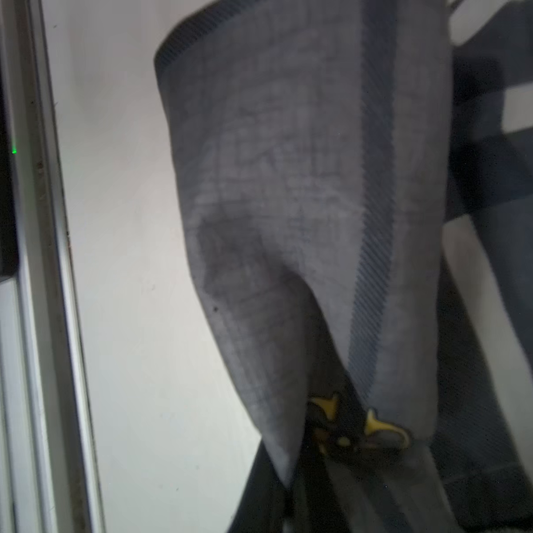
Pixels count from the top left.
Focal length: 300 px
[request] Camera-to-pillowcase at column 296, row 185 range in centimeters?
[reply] Roughly 6.8 cm from the viewpoint.
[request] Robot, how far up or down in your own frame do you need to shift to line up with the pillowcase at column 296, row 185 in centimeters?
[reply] You need 7.2 cm up.
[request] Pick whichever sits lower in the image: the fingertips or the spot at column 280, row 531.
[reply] In the image, the spot at column 280, row 531 appears lower than the fingertips.
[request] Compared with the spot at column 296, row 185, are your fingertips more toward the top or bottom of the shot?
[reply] The fingertips are nearer the bottom of the shot than the spot at column 296, row 185.
